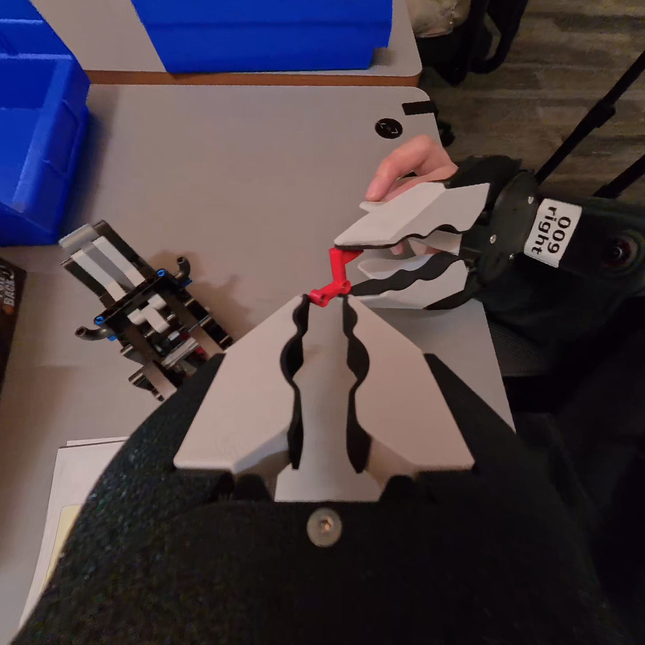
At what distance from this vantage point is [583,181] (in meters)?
1.341

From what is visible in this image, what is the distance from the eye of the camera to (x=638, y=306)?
0.760 ft

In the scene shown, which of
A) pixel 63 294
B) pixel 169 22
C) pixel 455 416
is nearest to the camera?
pixel 455 416

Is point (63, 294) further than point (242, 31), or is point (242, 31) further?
point (242, 31)

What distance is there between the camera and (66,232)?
0.301 metres

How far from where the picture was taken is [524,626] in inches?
1.51

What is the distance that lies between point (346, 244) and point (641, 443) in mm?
256

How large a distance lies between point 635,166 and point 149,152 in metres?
0.760

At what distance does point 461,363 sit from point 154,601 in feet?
0.913

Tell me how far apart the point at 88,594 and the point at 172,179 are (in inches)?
14.67

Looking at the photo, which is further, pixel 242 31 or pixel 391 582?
pixel 242 31

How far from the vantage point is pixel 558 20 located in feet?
5.777

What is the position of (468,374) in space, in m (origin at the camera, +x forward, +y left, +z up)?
(0.267, -0.138, -0.049)

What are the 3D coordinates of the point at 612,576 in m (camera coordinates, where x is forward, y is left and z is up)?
(0.197, -0.207, -0.181)

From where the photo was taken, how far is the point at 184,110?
0.363 meters

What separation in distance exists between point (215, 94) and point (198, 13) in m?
0.069

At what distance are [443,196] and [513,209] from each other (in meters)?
0.071

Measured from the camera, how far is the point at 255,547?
47 mm

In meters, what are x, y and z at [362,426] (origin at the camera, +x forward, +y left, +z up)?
(0.071, -0.010, -0.026)

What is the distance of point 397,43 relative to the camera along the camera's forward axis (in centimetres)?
42.3

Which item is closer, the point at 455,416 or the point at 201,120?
the point at 455,416

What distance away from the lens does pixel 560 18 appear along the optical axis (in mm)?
1766

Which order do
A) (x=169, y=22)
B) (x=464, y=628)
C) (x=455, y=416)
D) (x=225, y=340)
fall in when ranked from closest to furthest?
(x=464, y=628), (x=455, y=416), (x=225, y=340), (x=169, y=22)
